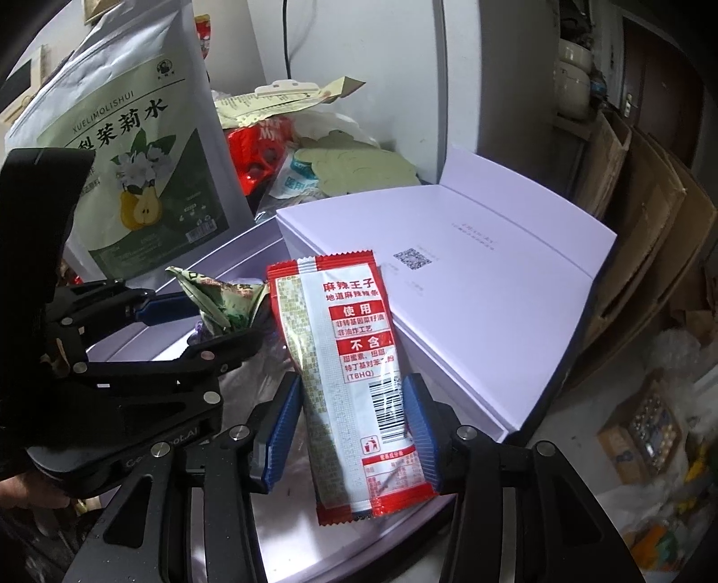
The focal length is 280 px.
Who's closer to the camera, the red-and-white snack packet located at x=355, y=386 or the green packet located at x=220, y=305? In the depth comparison of the red-and-white snack packet located at x=355, y=386 and the green packet located at x=220, y=305, the closer one is the red-and-white snack packet.
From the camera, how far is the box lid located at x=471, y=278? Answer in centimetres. The range from the camera to the box lid located at x=471, y=278 is 17cm.
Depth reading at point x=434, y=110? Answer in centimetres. Looking through the camera, point x=434, y=110 is about 27cm away.
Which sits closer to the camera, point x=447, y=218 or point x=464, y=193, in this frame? In this photo, of point x=447, y=218 and point x=464, y=193, the one closer to the camera is point x=447, y=218.
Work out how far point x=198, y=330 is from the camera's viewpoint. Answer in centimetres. Measured from the camera, point x=198, y=330 is 17cm away.
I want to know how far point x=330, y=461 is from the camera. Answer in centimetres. The range from the camera to point x=330, y=461 is 10cm.
